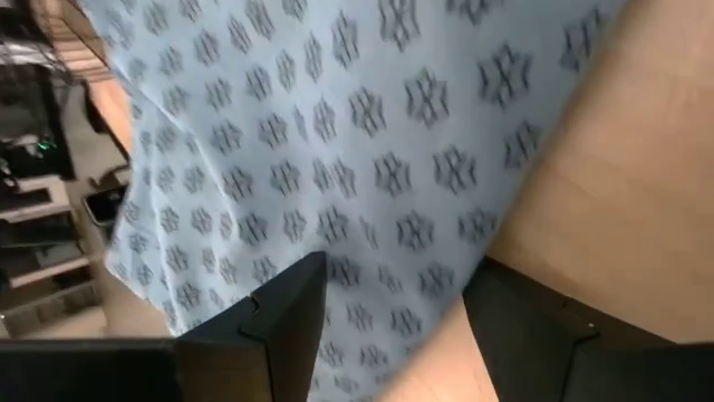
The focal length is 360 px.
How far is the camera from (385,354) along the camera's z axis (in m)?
0.113

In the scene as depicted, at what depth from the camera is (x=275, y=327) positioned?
0.061 meters

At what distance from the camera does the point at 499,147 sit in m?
0.080

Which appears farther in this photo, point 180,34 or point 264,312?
point 180,34

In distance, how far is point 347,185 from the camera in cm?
10.0

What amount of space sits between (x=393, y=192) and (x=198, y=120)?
0.252ft

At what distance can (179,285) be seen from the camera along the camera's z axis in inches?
5.88

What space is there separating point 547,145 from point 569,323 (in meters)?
0.041

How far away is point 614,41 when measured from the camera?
71 millimetres

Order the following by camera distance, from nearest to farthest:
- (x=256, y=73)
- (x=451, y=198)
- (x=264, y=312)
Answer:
1. (x=264, y=312)
2. (x=451, y=198)
3. (x=256, y=73)

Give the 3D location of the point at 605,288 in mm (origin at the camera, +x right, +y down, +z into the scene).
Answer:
(57, 20, 83)

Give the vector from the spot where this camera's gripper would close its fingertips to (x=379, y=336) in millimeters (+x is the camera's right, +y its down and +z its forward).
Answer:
(-4, 23, 2)

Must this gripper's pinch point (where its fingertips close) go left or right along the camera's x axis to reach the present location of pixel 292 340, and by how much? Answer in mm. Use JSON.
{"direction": "left", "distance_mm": 23}

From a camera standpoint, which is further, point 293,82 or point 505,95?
point 293,82

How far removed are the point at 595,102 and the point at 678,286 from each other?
0.042m

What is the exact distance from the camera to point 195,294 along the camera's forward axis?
148 mm

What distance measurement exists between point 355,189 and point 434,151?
0.96 inches

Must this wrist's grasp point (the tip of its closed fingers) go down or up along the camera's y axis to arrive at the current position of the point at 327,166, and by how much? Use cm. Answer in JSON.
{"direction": "up", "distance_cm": 2.8}

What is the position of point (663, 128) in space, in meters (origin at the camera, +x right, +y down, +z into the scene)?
(0.060, -0.014, 0.070)

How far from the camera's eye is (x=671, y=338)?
7.6 cm

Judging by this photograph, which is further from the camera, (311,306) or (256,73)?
(256,73)

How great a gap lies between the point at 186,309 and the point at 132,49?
106 mm

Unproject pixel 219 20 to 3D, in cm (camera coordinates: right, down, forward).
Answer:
(-4.5, -5.8, 11.5)

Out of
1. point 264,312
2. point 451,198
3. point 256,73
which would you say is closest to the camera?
point 264,312

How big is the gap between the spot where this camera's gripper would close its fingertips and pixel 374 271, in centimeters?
0.9

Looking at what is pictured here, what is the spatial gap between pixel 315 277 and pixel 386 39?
5.8 cm

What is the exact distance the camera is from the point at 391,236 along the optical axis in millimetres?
97
